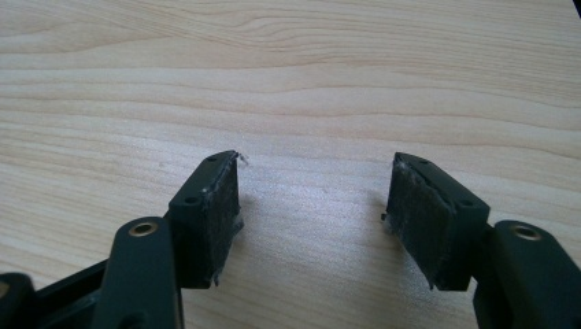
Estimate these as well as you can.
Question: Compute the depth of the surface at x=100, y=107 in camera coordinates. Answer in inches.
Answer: 5.2in

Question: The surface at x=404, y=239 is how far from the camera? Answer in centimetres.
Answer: 8.4cm

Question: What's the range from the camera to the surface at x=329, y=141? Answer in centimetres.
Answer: 12.6cm

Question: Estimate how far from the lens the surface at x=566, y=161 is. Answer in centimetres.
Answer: 12.3cm

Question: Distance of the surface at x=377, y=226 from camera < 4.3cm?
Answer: Nope

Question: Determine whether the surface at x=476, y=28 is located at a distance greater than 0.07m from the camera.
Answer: Yep

